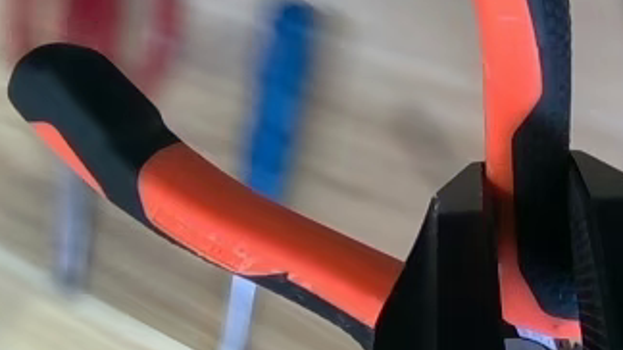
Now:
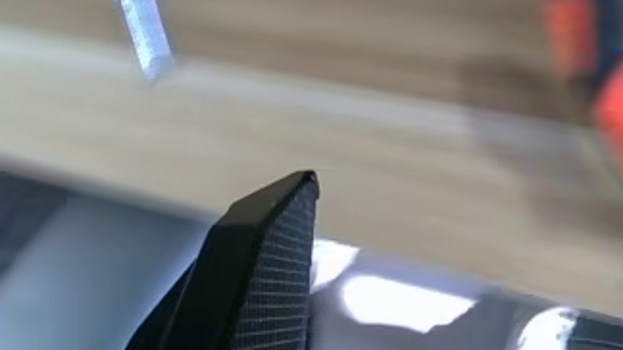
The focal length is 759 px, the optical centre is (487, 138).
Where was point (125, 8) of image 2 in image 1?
[226, 333]
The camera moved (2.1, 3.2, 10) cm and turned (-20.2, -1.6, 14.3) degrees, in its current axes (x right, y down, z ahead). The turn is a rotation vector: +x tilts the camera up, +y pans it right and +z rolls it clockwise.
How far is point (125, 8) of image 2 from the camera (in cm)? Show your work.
In image 1: (226, 333)
Lens distortion: small
Without the rotation = (226, 333) rotated by (20.2, 1.6, -14.3) degrees = (280, 116)
Shift in x = 280 - 125 = 155 px
Pixels from centre = 280 - 487 = -207 px
Depth = (focal length * move right - pixels from centre * move ahead) / shift = (759 * 2.1 - (-207) * 10) / 155 = (1593.9 - (-2070)) / 155 = 3663.9 / 155 = 23.6 cm
